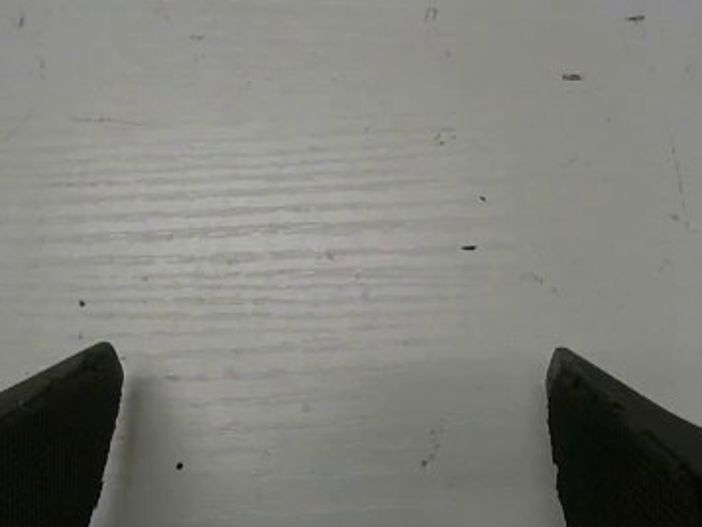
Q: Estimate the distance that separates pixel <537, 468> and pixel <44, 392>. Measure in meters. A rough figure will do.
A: Estimated: 0.10 meters.
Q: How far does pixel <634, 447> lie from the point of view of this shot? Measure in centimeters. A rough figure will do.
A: Roughly 10 centimeters.
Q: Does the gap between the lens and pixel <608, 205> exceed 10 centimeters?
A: Yes.
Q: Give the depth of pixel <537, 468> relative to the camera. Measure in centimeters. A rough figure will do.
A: Approximately 15 centimeters.
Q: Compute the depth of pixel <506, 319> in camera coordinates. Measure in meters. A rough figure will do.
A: Its depth is about 0.16 meters.
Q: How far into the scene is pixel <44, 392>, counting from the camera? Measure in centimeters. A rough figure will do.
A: 12 centimeters.
